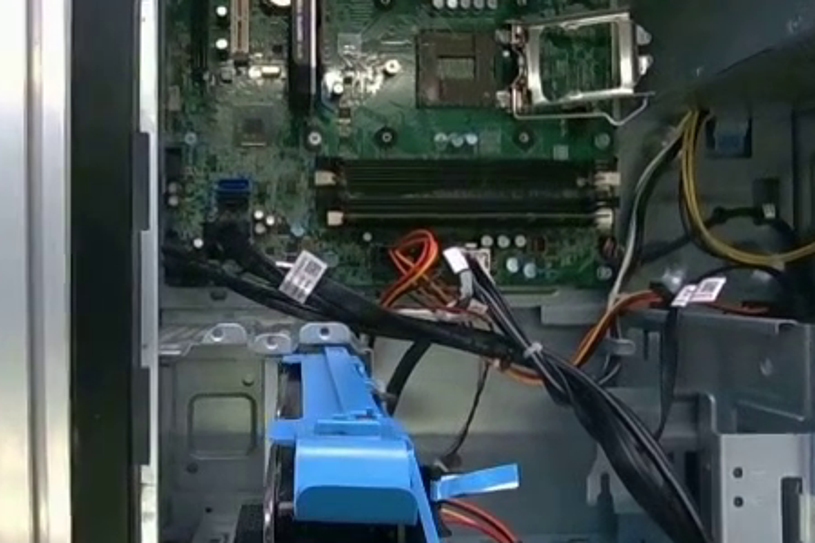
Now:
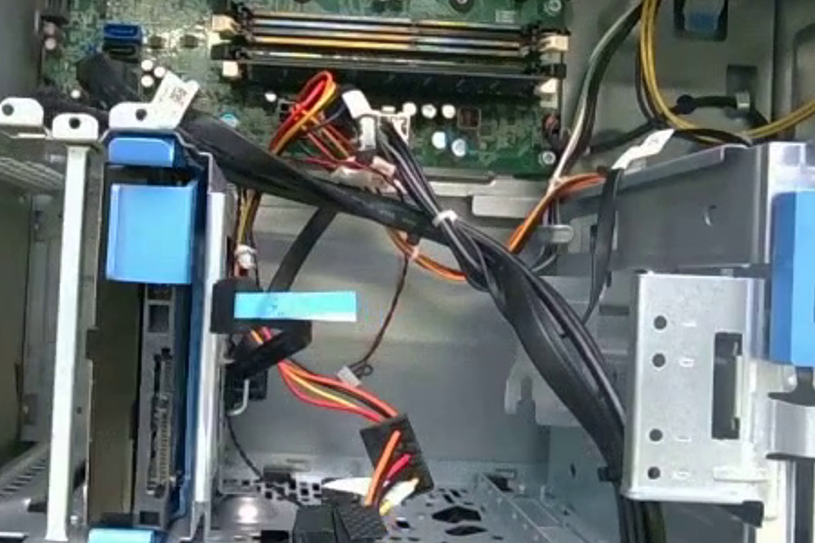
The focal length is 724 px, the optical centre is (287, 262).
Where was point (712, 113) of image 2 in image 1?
[742, 222]
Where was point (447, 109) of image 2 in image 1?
[519, 239]
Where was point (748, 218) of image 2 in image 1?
[801, 382]
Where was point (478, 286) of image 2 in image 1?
[562, 403]
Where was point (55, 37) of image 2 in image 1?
[177, 193]
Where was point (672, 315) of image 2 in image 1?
[747, 466]
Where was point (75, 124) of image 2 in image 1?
[272, 342]
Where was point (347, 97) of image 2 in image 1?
[448, 254]
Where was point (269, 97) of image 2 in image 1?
[366, 237]
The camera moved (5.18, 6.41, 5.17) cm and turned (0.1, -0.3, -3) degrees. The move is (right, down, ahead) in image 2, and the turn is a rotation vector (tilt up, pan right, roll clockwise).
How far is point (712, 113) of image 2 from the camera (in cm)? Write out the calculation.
In image 1: (742, 222)
Lens distortion: small
Without the rotation = (742, 222) rotated by (-0.1, 0.3, 3) degrees = (749, 247)
Shift in y = 247 - 113 = 134 px
Pixels from centre = 247 - 262 = -15 px
Depth = (focal length · move down - pixels from centre · move ahead) / shift = (724 · 6.41 - (-15) · 5.17) / 134 = (4640.84 - (-77.55)) / 134 = 4718.39 / 134 = 35.2 cm
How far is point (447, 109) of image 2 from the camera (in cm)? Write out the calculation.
In image 1: (519, 239)
Lens distortion: small
Without the rotation = (519, 239) rotated by (-0.1, 0.3, 3) degrees = (524, 253)
Shift in y = 253 - 109 = 144 px
Pixels from centre = 253 - 262 = -9 px
Depth = (focal length · move down - pixels from centre · move ahead) / shift = (724 · 6.41 - (-9) · 5.17) / 144 = (4640.84 - (-46.53)) / 144 = 4687.37 / 144 = 32.6 cm
